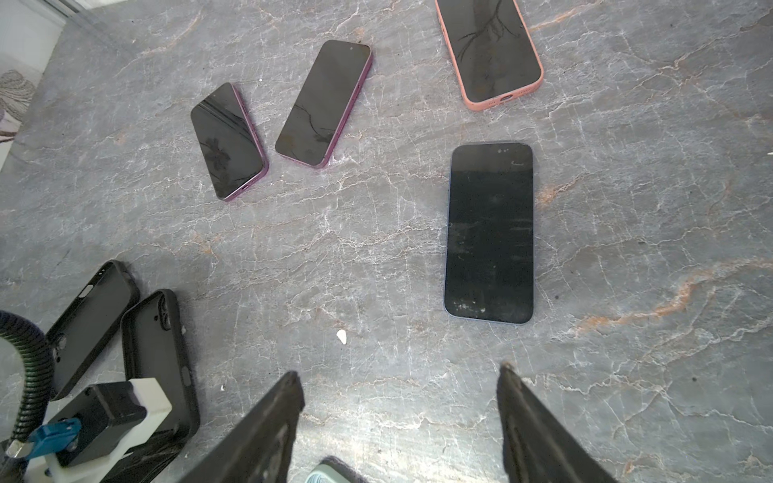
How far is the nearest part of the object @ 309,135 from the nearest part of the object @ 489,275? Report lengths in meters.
0.126
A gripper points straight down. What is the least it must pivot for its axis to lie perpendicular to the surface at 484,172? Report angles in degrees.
2
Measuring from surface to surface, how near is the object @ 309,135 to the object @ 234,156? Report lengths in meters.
0.014
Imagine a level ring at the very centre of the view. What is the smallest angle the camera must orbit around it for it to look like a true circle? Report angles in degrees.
21
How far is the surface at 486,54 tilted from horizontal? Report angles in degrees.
1
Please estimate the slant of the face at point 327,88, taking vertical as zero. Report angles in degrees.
89
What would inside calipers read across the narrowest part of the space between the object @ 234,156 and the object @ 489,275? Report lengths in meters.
0.209
